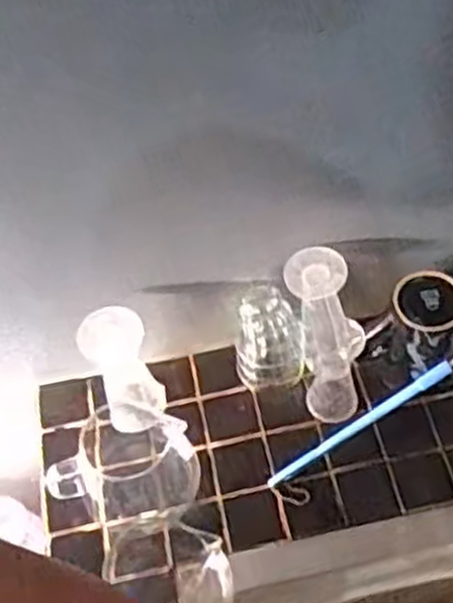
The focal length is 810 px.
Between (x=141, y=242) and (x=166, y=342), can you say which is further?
(x=166, y=342)

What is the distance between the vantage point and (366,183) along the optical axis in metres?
0.662

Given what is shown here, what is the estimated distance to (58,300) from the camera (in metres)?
0.705

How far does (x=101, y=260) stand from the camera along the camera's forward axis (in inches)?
27.09

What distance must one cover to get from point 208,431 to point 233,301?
129mm

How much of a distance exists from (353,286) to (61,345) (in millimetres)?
275

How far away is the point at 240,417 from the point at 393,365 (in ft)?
0.503

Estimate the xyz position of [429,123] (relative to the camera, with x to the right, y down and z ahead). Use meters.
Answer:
(0.158, -0.139, 0.626)

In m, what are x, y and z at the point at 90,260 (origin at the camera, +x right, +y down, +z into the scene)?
(-0.114, -0.035, 0.687)

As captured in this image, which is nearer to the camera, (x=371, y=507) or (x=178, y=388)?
(x=371, y=507)

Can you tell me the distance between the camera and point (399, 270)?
738 millimetres

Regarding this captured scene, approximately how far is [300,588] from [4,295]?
351 millimetres

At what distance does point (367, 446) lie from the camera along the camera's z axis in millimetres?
726

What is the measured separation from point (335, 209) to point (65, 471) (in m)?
0.308

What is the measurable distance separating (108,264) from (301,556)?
0.295 m

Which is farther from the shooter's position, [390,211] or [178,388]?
[178,388]

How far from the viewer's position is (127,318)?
66.5 centimetres

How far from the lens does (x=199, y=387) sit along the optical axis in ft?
2.556

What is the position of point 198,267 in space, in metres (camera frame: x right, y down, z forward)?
(-0.024, -0.030, 0.700)

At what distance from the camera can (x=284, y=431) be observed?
741 millimetres

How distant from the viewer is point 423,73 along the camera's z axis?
23.19 inches
